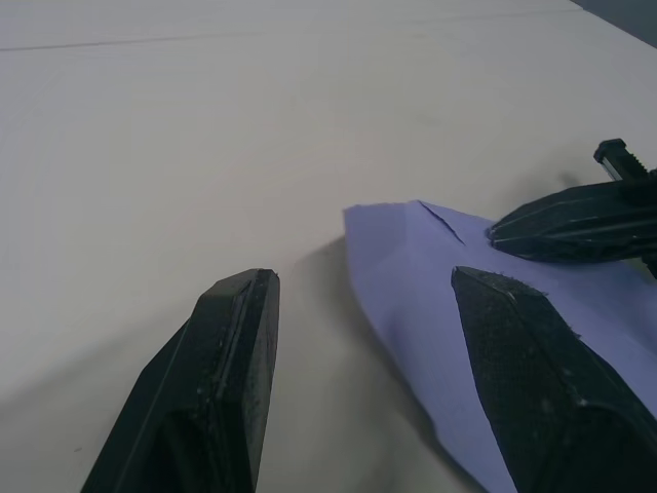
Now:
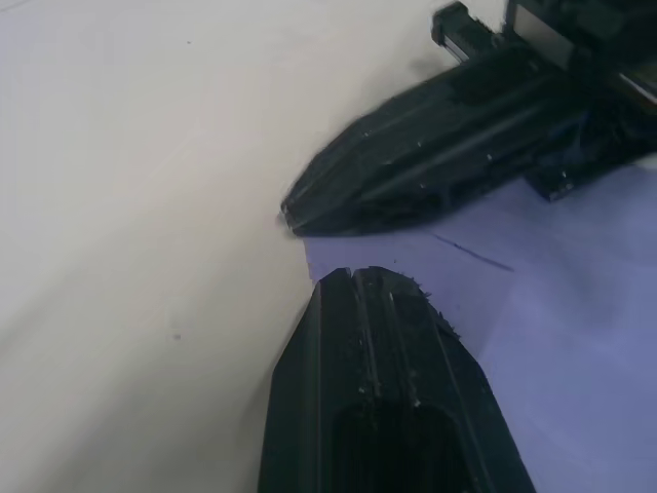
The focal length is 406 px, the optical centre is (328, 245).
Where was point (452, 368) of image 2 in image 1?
on the gripper
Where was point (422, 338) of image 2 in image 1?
on the gripper
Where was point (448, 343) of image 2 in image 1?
on the gripper
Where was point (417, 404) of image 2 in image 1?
on the gripper
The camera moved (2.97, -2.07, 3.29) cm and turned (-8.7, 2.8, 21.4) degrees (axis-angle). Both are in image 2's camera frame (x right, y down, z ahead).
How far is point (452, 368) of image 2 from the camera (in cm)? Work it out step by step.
Same point in image 1: it moves with the camera, so can't triangulate
Depth by eye: about 6.2 cm
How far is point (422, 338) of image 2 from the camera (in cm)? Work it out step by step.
Same point in image 1: it moves with the camera, so can't triangulate
Depth by eye: about 6.5 cm
